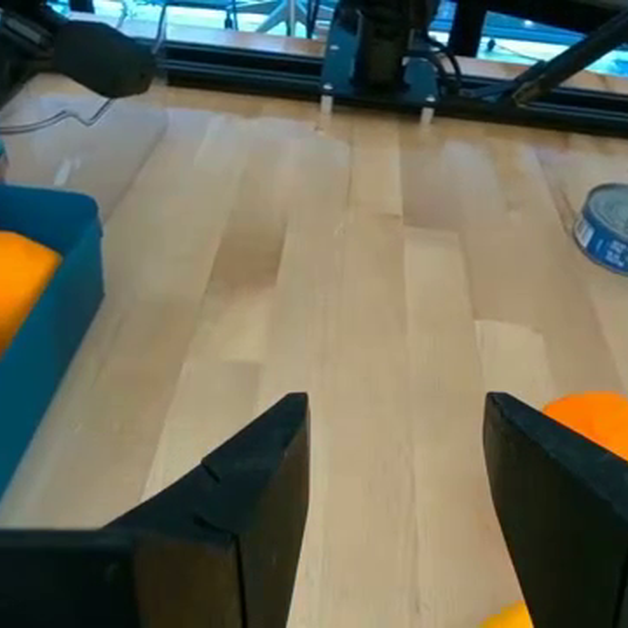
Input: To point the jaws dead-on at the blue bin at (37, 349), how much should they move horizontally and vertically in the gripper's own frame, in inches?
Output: Shift 6.5 in to the left and 2.3 in down.
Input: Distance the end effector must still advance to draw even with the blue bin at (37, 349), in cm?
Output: The blue bin at (37, 349) is 17.0 cm ahead.
